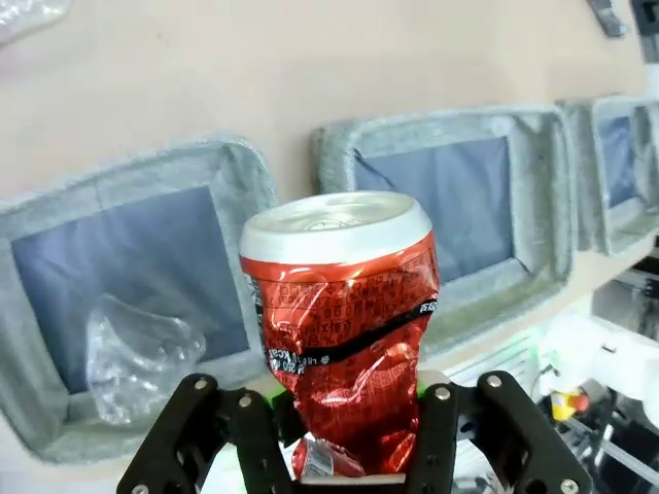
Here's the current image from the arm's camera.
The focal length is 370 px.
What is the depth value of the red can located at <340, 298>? The depth is 0.10 m.
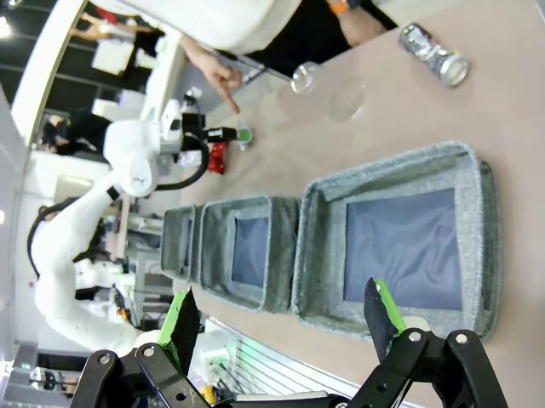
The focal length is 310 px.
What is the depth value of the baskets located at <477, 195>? The depth is 0.26 m.
